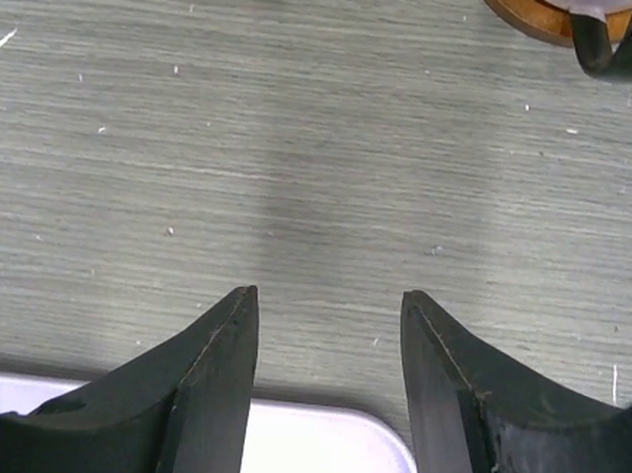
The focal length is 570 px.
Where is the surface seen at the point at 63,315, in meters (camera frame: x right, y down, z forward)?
(-0.114, 0.036, 0.263)

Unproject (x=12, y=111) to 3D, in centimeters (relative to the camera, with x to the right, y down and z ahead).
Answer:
(-13.6, -5.6, 25.9)

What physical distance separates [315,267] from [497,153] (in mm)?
93

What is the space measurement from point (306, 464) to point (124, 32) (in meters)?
0.207

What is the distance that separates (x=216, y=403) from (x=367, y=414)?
16.3 centimetres

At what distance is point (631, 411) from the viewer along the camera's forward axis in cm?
3.9

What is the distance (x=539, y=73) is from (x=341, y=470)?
19.3 centimetres

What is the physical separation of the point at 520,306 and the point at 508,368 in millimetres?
167

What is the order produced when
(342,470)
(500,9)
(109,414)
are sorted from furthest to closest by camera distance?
(342,470), (500,9), (109,414)

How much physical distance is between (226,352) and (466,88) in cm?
17.9

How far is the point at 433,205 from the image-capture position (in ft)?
0.807

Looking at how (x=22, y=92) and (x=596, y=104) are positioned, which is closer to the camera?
(x=596, y=104)

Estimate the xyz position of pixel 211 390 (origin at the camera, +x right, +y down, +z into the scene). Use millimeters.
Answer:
(-17, 26, 95)

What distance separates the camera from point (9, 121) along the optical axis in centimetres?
25.9

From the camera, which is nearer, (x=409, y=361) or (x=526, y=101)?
(x=409, y=361)

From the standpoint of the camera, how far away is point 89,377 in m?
0.264

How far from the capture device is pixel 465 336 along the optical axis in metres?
0.105

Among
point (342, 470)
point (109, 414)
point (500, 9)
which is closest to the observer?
point (109, 414)

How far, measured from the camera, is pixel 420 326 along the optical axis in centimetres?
11.3

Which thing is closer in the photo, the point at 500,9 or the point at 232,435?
the point at 232,435

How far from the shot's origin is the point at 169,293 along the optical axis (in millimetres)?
258

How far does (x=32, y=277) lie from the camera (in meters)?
0.263

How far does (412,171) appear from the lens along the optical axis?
0.246 metres
